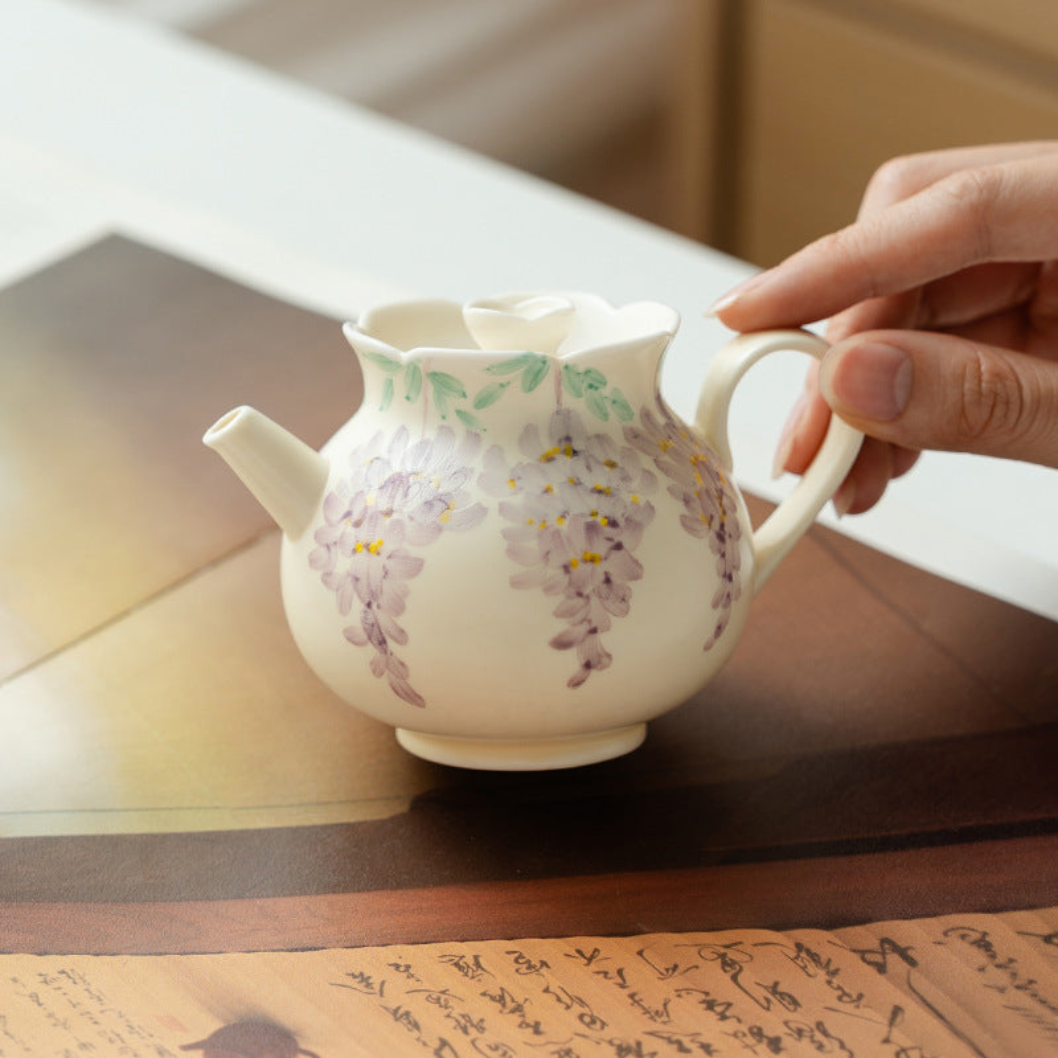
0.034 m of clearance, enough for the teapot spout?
yes

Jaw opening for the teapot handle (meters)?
approximately 0.028 m

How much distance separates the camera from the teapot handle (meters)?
approximately 0.486 m

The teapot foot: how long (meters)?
approximately 0.046 m

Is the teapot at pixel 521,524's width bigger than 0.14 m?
no

